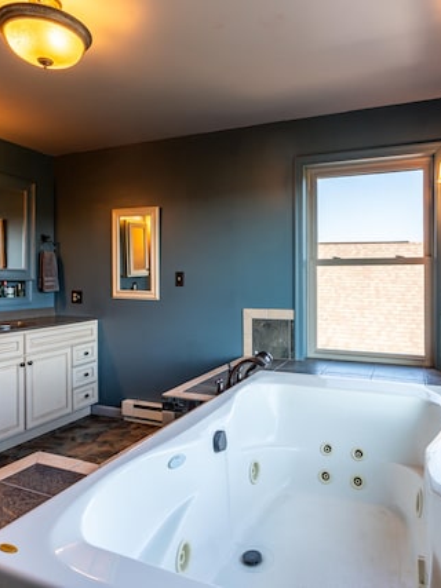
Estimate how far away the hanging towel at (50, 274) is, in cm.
369.1
